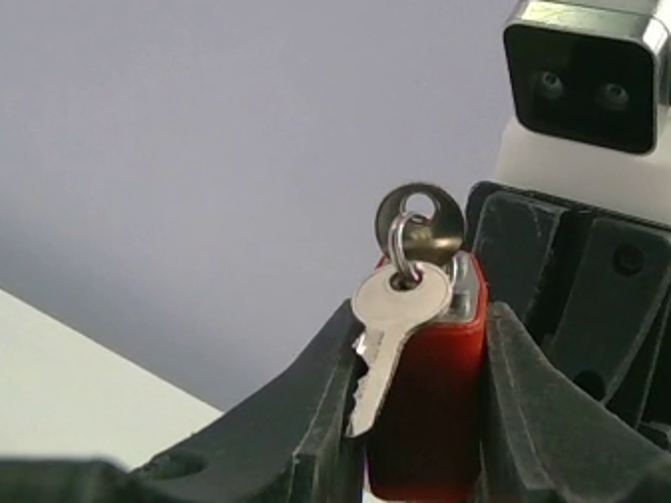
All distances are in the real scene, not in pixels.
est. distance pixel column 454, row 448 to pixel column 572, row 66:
11.1 centimeters
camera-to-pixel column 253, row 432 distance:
8.8 centimeters
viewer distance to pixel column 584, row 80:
18.9 centimeters
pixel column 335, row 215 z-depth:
67.0 centimeters
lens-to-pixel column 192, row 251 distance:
70.0 centimeters
